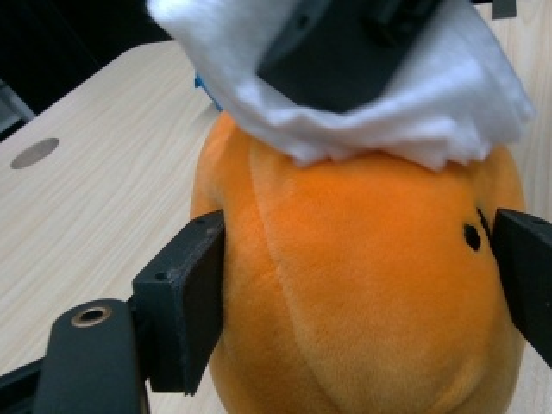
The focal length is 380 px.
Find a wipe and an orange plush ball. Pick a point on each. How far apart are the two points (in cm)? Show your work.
Wipe: at (451, 107), depth ~ 7.7 cm
Orange plush ball: at (370, 330), depth ~ 6.3 cm
Gap in the image plane ~ 4.5 cm
Depth gap = 7.7 - 6.3 = 1.4 cm
Distance = sqrt(gap in the image plane**2 + depth gap**2) = sqrt(4.5**2 + 1.4**2) = 4.7 cm
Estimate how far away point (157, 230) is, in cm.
25.0
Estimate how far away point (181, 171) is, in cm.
29.1
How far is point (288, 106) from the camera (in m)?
0.072
